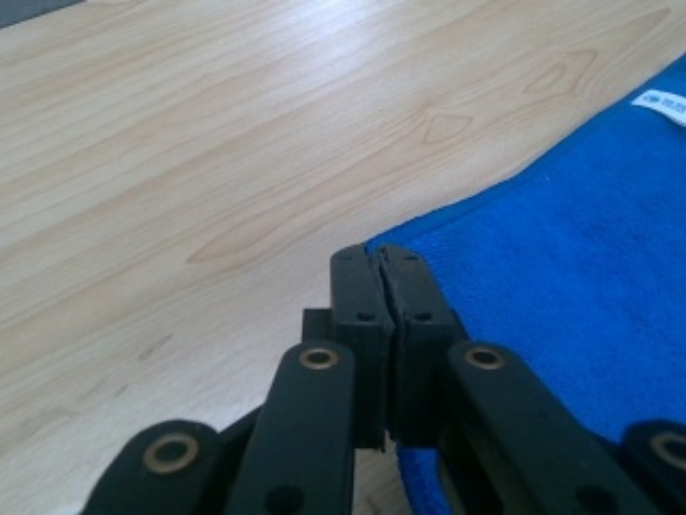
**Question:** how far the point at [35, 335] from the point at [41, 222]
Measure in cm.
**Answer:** 5.1 cm

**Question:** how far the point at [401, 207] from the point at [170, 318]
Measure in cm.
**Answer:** 11.0 cm

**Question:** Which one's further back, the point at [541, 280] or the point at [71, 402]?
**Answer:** the point at [541, 280]

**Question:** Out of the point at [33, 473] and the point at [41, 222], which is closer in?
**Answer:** the point at [33, 473]

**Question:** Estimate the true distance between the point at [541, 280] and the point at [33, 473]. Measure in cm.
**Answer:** 19.8 cm

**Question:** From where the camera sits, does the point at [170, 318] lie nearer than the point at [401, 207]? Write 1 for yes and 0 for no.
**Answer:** 1

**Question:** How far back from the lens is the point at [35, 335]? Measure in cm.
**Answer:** 17.2 cm

